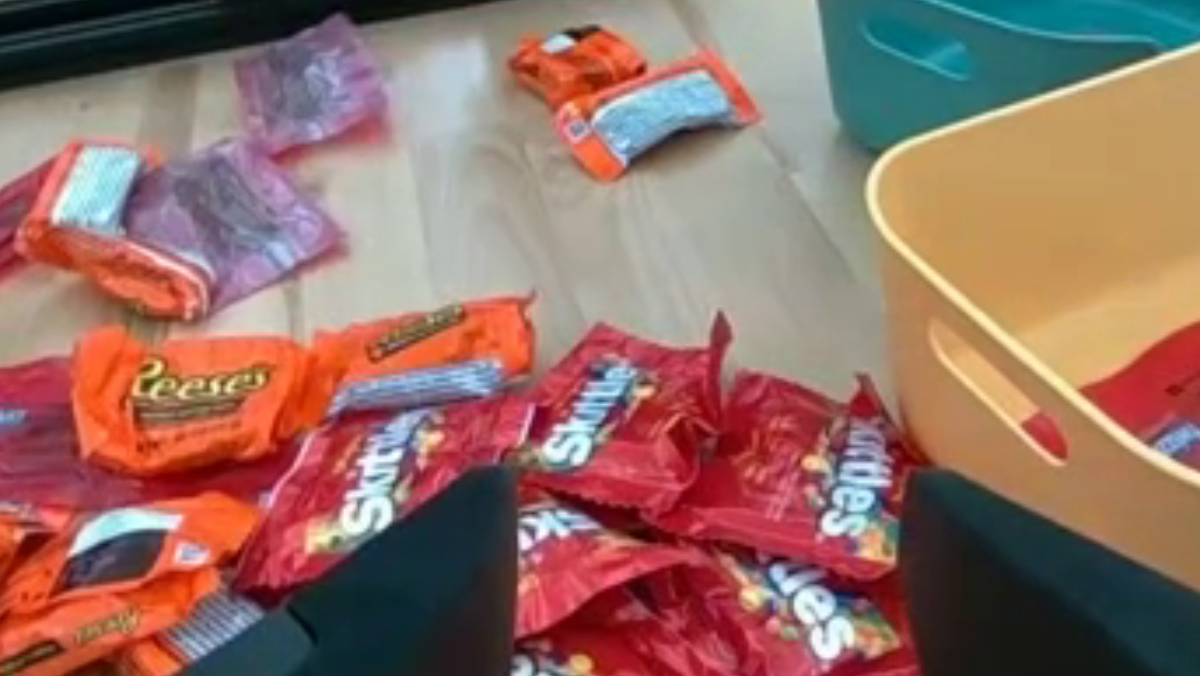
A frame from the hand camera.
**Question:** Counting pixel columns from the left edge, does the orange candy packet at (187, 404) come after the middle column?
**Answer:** no

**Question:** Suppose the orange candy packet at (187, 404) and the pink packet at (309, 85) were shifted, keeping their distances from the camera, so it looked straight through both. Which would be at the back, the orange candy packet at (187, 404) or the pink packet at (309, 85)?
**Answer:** the pink packet

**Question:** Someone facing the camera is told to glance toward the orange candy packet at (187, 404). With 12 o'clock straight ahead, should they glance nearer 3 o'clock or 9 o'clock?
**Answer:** 3 o'clock

